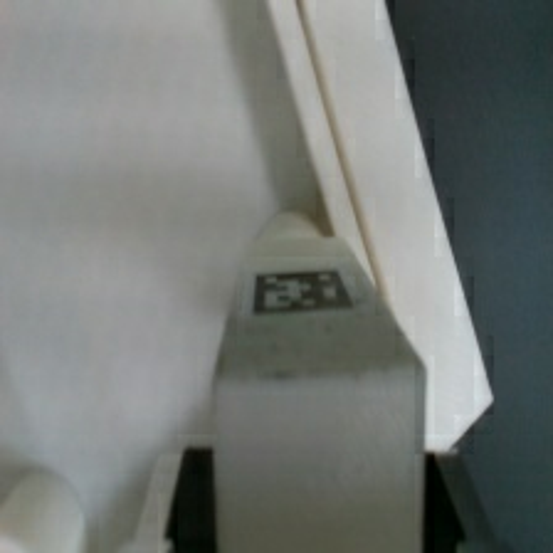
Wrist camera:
Input: Depth to pixel (112, 344), please. (Unit: cm) Number only.
Output: 15.2
Input: How far away does pixel (65, 509) sit from the point where this was shot? (Unit: cm) Number only.
Output: 15.3
Input: Depth estimate for pixel (287, 38), please. (Unit: cm) Number only.
Output: 12.0
Input: Tell me the distance from the viewpoint to pixel (504, 517). (Unit: cm) Number only.
Output: 16.5
Input: what depth is pixel (490, 344) at
(Unit: cm) Number only.
Output: 15.7
